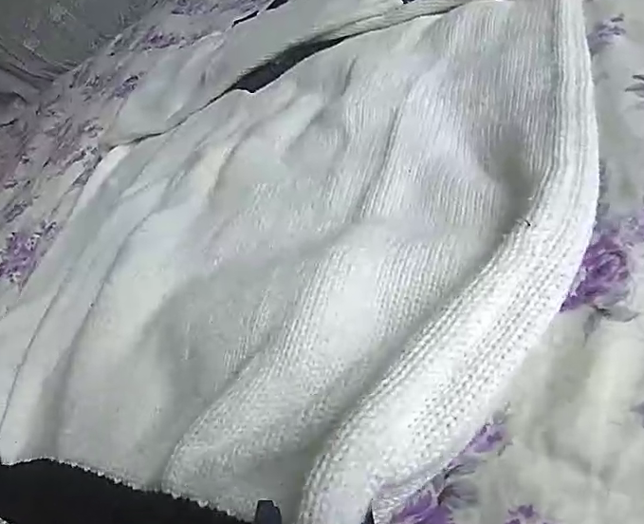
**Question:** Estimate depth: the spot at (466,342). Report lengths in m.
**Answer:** Around 0.119 metres.

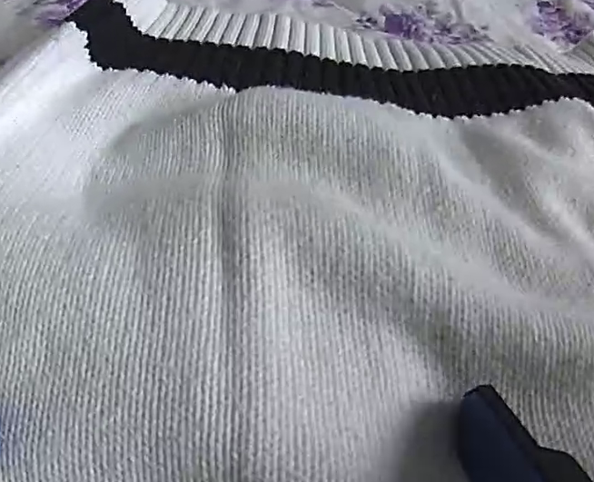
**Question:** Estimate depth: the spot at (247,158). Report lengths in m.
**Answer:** Around 0.152 metres.

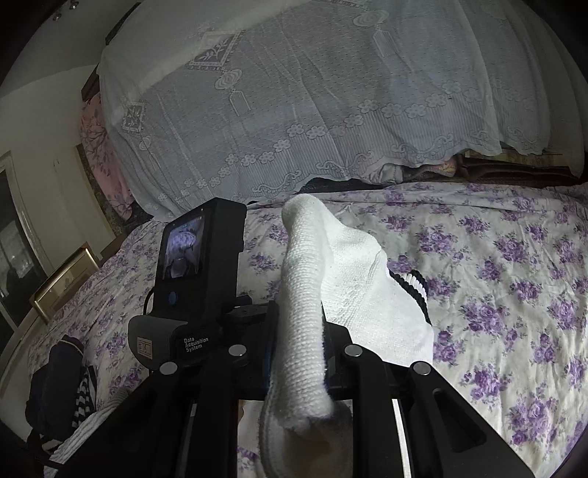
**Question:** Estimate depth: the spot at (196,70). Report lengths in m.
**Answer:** Around 0.504 metres.

